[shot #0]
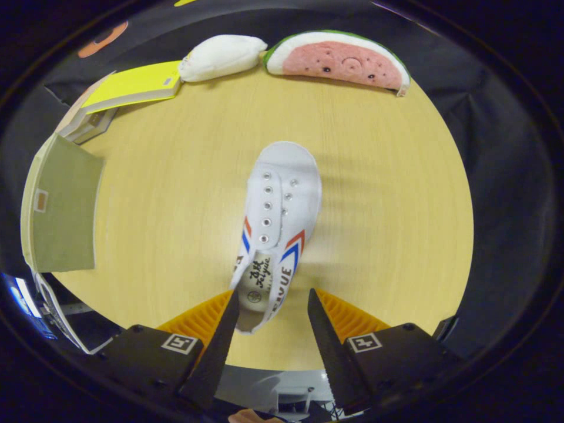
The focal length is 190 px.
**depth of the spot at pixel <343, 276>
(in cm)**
~21.6 cm

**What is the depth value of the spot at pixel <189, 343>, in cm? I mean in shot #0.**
~6.2 cm

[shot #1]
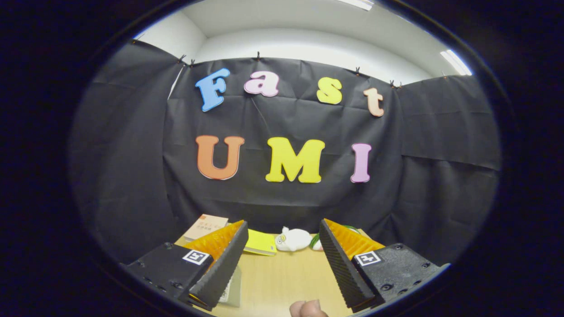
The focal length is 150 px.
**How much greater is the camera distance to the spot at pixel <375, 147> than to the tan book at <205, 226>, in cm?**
~31.9 cm

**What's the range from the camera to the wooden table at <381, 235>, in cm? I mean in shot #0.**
~23.0 cm

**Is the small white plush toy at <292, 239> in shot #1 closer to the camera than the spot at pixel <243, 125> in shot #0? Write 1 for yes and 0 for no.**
0

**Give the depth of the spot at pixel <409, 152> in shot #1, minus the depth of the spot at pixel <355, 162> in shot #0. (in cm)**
58.6 cm

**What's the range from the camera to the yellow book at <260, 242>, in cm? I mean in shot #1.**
~58.1 cm

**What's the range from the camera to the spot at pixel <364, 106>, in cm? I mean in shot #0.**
~27.7 cm

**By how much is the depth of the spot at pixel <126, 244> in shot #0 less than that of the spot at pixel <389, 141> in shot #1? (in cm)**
68.0 cm

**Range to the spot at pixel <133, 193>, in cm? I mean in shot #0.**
~24.4 cm

